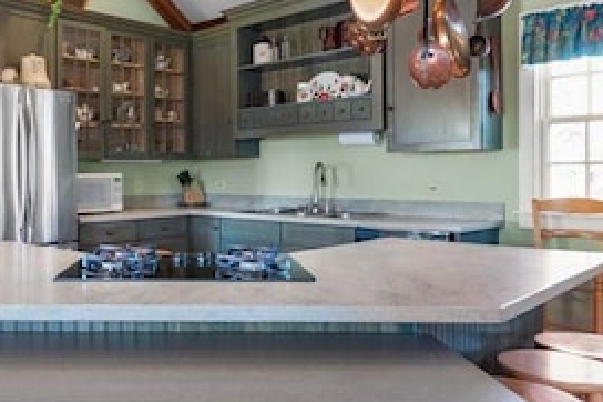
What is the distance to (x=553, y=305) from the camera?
4.10 meters

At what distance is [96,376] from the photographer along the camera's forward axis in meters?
1.44

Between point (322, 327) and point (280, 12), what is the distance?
3.45m

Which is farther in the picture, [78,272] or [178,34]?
[178,34]

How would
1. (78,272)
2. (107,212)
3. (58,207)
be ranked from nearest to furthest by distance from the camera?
(78,272), (58,207), (107,212)

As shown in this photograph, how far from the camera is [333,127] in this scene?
4.63 metres

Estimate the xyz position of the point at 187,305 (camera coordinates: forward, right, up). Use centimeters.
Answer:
(152, -28, -25)

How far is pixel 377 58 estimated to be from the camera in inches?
172

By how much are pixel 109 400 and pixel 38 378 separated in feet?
0.71

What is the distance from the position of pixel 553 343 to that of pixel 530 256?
308mm

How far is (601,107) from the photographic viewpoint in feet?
13.1

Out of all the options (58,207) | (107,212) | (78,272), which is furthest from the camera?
(107,212)

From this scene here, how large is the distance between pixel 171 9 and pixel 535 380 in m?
4.44

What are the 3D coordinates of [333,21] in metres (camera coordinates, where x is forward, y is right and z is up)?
(4.99, 0.21, 1.37)

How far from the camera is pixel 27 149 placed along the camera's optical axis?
3.81m

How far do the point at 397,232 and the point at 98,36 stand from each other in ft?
8.85

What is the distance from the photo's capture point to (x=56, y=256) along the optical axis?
220cm

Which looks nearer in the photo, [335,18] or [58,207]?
[58,207]

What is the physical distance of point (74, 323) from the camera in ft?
5.80

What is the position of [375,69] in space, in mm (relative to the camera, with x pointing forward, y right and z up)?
(4384, 452, 868)

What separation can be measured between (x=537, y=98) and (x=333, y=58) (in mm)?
1414

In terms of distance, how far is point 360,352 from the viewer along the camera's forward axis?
174 cm
